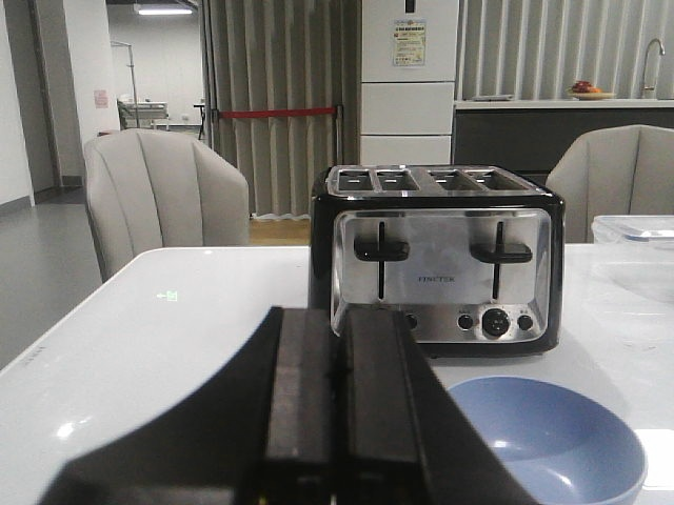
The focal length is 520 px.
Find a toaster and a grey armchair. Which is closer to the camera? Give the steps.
Toaster: at (455, 246), depth ~ 50.8 cm
Grey armchair: at (160, 189), depth ~ 154.4 cm
Compare the depths: 50.8 < 154.4
Closer: toaster
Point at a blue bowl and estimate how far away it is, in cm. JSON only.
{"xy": [565, 447], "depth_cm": 38.2}
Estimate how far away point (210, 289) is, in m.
0.742
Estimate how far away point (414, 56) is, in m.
3.220
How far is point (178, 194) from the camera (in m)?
1.580
